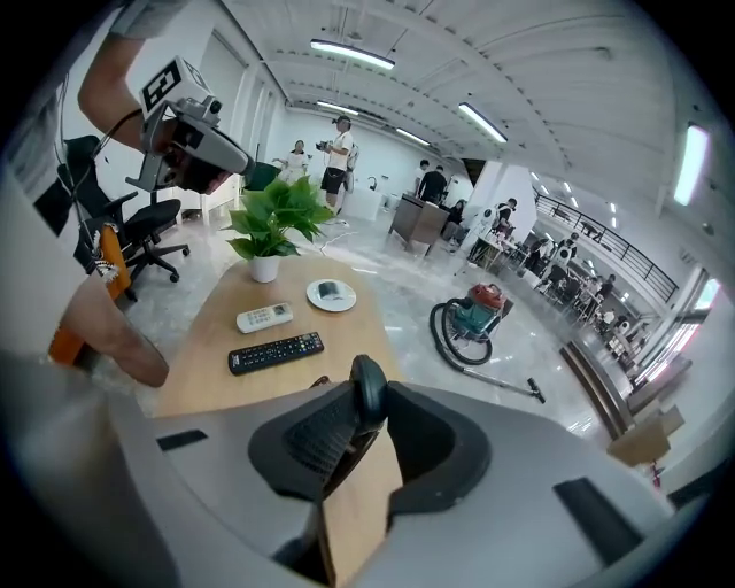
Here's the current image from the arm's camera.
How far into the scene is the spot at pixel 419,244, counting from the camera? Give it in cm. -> 262.2
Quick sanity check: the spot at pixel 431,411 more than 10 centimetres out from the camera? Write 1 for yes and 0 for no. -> 0
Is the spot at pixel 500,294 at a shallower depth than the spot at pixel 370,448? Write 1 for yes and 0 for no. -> 0
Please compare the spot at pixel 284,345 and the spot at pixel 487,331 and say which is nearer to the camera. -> spot at pixel 284,345
